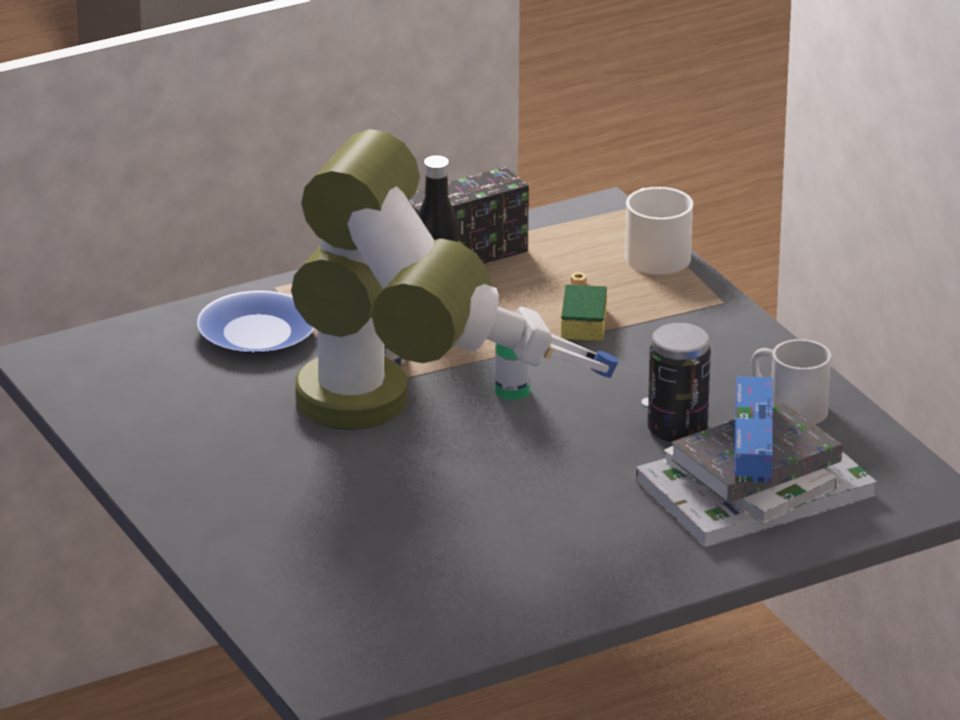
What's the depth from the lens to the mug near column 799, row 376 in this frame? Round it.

Maybe 511 centimeters.

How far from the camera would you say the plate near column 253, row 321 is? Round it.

Roughly 536 centimeters from the viewpoint.

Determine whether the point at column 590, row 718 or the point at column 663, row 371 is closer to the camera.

The point at column 663, row 371.

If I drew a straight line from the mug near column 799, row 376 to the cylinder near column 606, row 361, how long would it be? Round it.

I get 27 centimeters.

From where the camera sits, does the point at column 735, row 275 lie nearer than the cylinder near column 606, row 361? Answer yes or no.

no

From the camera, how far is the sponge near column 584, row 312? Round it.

532 centimeters from the camera.

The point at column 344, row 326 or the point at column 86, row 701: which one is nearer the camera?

The point at column 344, row 326 is in front.

